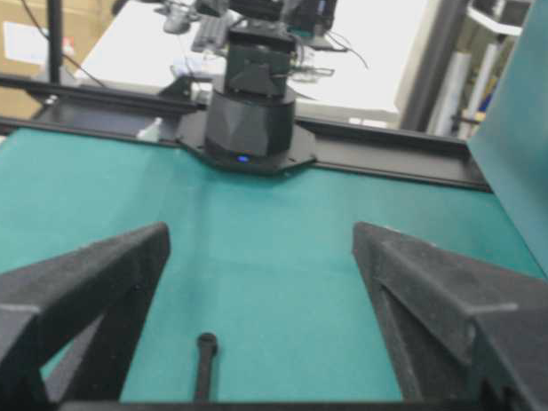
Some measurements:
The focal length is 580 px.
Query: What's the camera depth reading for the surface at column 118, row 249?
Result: About 0.121 m.
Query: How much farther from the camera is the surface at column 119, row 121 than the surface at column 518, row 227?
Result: About 0.153 m.
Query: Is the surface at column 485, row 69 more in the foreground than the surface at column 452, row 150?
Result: No.
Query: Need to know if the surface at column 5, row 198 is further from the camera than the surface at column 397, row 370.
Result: Yes.
